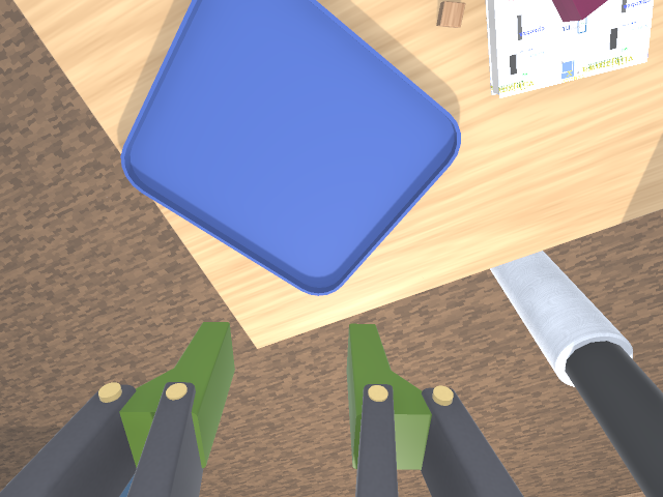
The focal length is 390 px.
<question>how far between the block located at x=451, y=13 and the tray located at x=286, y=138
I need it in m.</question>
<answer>The actual distance between the block located at x=451, y=13 and the tray located at x=286, y=138 is close to 0.18 m.</answer>
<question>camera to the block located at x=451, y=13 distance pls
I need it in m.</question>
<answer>The distance between the lens and the block located at x=451, y=13 is 0.32 m.</answer>
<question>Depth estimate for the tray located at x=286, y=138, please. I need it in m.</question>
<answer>The distance between the camera and the tray located at x=286, y=138 comes out to 0.38 m.</answer>
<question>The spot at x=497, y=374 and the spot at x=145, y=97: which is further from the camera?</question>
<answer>Between the spot at x=497, y=374 and the spot at x=145, y=97, the one lying at greater depth is the spot at x=497, y=374.</answer>
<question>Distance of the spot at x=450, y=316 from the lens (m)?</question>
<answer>The depth at the spot at x=450, y=316 is 1.34 m.</answer>
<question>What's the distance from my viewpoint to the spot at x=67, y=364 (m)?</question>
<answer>Measured from the camera, the spot at x=67, y=364 is 1.52 m away.</answer>
